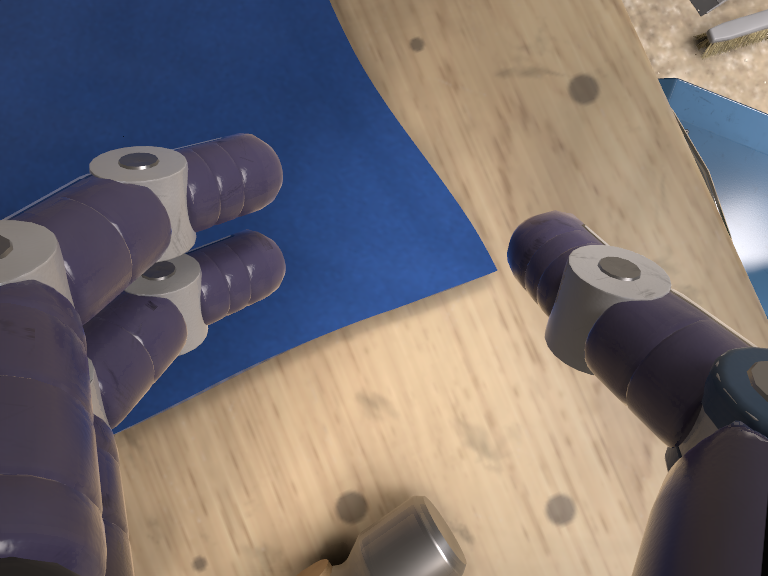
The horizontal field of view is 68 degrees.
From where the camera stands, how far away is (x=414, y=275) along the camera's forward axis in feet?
0.70

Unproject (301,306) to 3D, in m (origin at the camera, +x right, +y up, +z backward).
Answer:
(-0.031, -0.007, -0.211)

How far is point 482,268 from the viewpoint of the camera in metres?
0.21

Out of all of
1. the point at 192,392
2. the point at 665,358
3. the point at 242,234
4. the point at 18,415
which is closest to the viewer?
the point at 18,415

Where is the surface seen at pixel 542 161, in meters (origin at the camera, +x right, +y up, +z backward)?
(0.063, 0.050, -0.223)

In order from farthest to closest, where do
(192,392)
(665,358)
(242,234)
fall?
(192,392) → (242,234) → (665,358)

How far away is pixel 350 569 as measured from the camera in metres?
0.19

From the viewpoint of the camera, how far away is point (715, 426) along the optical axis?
0.260 feet

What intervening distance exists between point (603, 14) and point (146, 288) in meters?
0.21

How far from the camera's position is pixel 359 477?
21.2 cm

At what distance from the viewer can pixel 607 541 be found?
213 mm

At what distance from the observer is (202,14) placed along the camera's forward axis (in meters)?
0.22

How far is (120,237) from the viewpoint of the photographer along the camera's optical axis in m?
0.09

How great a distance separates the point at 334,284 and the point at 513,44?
12.0 centimetres

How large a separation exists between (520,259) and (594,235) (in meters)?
0.02

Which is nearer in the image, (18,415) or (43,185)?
(18,415)

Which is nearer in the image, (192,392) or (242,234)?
(242,234)

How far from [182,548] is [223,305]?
13.4cm

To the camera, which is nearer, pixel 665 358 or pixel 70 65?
pixel 665 358

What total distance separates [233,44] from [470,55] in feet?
0.30

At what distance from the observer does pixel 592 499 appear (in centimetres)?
21.4

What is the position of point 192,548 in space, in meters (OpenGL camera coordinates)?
(-0.071, -0.096, -0.208)

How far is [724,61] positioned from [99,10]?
131.4cm
